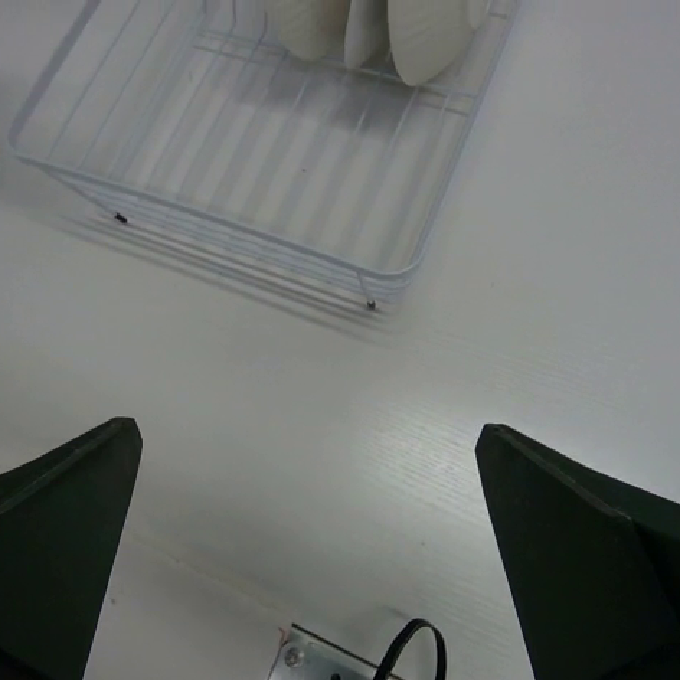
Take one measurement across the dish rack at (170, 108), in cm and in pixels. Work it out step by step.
Real span ≈ 36.5 cm
Edges: (62, 41), (457, 158)
Apparent span = sqrt((457 - 62)^2 + (158 - 41)^2) = 412 px
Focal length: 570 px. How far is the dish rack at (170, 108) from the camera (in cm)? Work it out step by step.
Depth = focal length * real span / apparent span = 570 * 36.5 / 412 = 50.5 cm
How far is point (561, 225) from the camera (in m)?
0.439
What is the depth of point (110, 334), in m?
0.463
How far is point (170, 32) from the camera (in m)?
0.546
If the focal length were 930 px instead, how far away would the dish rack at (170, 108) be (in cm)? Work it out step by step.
Depth = focal length * real span / apparent span = 930 * 36.5 / 412 = 82.4 cm
